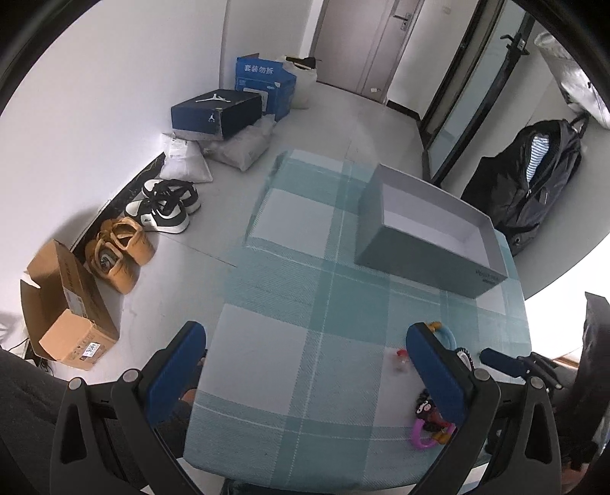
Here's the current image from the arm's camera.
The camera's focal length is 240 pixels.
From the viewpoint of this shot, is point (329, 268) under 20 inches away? Yes.
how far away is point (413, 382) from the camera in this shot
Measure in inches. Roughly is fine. 7 inches.
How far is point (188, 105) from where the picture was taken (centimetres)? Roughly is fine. 68 centimetres.
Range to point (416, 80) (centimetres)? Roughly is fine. 154 centimetres.
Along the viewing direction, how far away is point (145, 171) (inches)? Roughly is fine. 28 inches.
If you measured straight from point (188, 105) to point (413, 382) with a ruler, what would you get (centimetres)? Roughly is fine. 103 centimetres.
